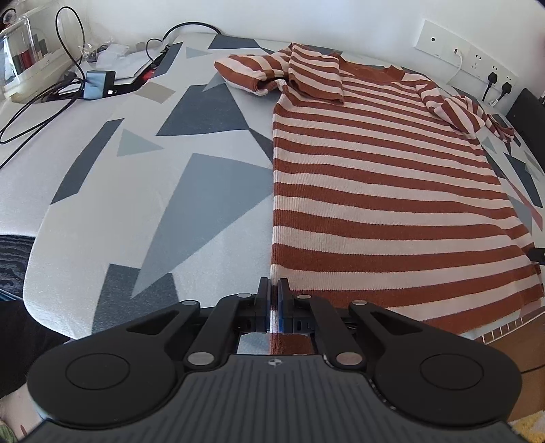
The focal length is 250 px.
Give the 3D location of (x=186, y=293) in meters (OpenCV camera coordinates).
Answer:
(-0.064, 0.051, 0.173)

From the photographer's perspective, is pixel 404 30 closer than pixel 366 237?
No

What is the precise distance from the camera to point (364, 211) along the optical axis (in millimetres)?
215

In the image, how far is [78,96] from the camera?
1.095 ft

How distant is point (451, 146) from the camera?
316 millimetres

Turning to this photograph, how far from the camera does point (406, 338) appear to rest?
64mm

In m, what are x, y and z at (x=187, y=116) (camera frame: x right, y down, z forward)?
(-0.110, -0.136, 0.289)

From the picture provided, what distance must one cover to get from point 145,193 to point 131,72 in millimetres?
345

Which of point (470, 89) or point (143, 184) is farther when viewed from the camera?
point (470, 89)

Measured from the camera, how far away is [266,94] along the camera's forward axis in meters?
0.33

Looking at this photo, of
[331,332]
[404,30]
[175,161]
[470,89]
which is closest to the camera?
[331,332]

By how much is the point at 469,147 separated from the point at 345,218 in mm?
328

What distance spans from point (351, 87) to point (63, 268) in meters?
0.45

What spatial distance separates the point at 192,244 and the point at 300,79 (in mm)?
259

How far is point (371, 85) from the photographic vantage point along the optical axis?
378 mm

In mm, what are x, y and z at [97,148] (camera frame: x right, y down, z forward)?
(-203, -86, 231)

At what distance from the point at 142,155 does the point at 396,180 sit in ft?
0.89

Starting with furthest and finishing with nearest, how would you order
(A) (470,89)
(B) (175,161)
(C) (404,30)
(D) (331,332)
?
(A) (470,89)
(C) (404,30)
(B) (175,161)
(D) (331,332)

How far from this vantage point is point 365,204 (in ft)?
0.72

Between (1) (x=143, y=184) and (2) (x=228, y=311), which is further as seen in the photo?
(1) (x=143, y=184)

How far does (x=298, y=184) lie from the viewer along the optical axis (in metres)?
0.23

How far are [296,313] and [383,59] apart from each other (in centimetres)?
65.1

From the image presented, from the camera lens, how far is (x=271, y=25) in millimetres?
446
